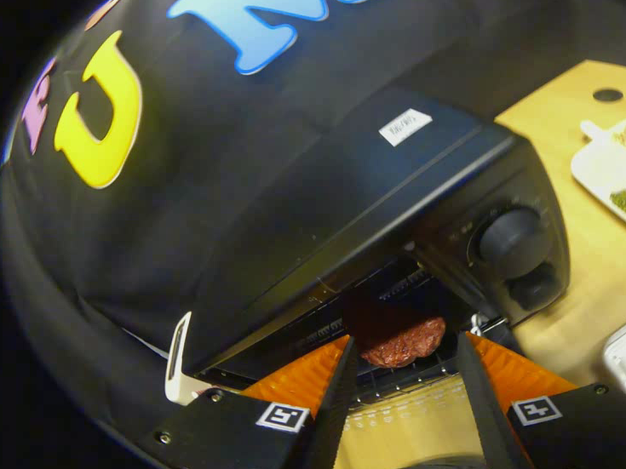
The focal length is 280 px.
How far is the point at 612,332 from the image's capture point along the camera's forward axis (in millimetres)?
97

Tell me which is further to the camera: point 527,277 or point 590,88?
point 590,88

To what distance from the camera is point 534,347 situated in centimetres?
15.5

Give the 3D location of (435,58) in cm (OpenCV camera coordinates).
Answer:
(15.4, -29.7, 28.9)

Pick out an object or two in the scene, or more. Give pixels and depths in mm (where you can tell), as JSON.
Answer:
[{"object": "door", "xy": [406, 434]}, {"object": "oven", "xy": [363, 204], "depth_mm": 130}, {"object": "wire rack", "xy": [398, 378]}, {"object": "round brown patty", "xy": [402, 340]}]

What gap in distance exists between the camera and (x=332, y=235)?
134mm

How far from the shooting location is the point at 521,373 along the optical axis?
0.07 meters

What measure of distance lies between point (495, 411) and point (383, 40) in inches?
17.76

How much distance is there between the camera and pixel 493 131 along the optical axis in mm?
88

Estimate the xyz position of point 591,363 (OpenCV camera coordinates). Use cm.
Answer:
(19.9, 12.4, 10.1)

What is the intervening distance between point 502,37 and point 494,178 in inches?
16.39

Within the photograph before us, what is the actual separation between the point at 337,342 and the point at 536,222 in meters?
0.12

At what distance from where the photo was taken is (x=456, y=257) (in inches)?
4.37

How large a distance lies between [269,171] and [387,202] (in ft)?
1.17

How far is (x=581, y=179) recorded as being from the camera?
169 millimetres

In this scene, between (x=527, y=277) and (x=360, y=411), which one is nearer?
(x=527, y=277)

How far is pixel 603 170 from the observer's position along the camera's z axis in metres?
0.14

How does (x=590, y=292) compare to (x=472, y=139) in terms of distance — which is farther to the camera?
(x=590, y=292)
